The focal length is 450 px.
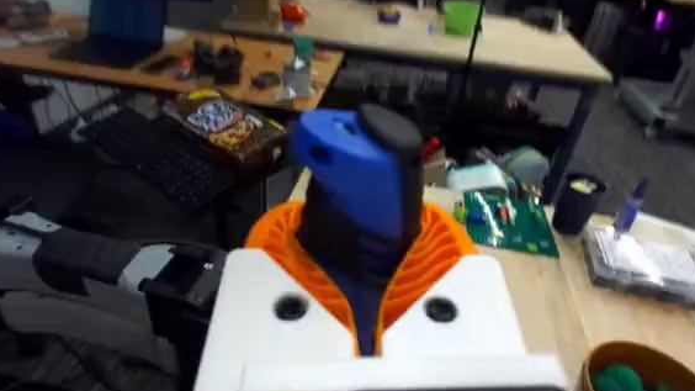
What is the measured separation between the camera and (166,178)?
885 millimetres

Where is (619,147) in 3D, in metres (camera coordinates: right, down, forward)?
(1.912, -0.339, 3.144)

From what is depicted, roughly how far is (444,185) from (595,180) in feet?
1.247

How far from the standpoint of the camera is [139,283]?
399 millimetres

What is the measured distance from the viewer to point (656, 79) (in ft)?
13.256

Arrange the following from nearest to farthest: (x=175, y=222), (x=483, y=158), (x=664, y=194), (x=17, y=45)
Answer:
(x=483, y=158) < (x=17, y=45) < (x=175, y=222) < (x=664, y=194)

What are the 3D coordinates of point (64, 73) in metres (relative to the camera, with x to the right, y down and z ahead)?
(-0.928, -0.402, 1.485)

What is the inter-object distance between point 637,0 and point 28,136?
4.668m

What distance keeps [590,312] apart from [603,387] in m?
0.212

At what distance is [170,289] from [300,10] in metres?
2.148

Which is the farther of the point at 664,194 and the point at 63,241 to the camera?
the point at 664,194

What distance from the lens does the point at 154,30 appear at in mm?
1790

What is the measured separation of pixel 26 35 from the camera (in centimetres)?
172.7

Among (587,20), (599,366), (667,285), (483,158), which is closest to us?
(599,366)

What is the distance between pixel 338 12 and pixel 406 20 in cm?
38.9

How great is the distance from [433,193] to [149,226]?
1611mm

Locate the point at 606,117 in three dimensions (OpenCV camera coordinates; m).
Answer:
(2.082, -0.625, 3.584)

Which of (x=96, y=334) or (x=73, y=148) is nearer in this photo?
(x=96, y=334)

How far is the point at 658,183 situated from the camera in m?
2.774

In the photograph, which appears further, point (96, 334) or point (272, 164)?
point (272, 164)

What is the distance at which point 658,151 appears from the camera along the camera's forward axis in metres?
3.146

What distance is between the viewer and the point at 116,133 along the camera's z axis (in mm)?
1008

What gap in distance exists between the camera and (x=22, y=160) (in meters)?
1.648
